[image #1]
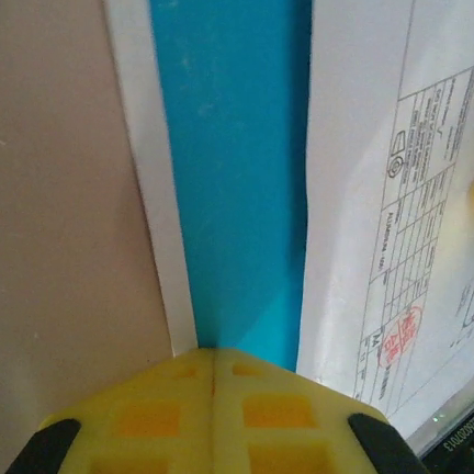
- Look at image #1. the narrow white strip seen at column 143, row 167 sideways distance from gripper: 1.1cm to the left
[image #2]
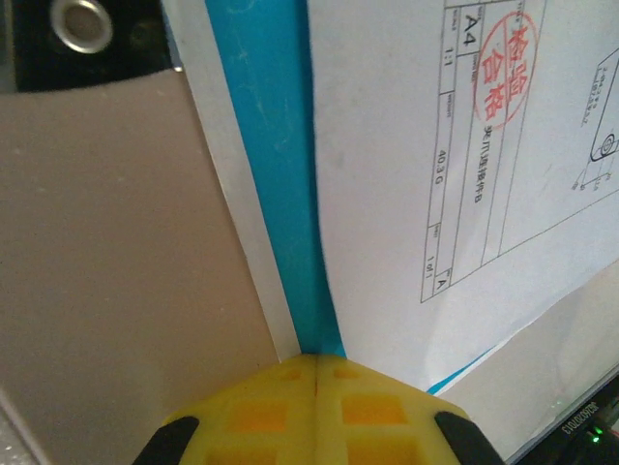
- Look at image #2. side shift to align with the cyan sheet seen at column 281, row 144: 0.6cm to the left
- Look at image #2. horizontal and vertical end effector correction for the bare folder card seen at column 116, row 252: 3.1cm to the left, 4.4cm up
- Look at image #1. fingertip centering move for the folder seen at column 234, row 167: 0.3cm to the right, 4.6cm up
